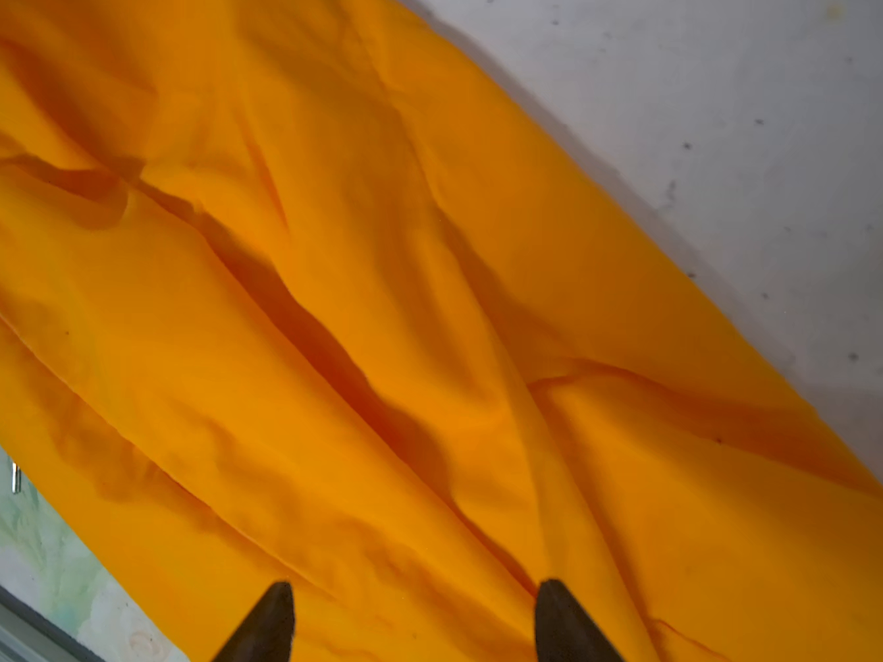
> gripper axis vs the cloth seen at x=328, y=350: inside 0.6 inches? Yes or no?
No.
> Going 1.6 inches along the direction the fingers point: short of the cloth still? Yes or no?
Yes.
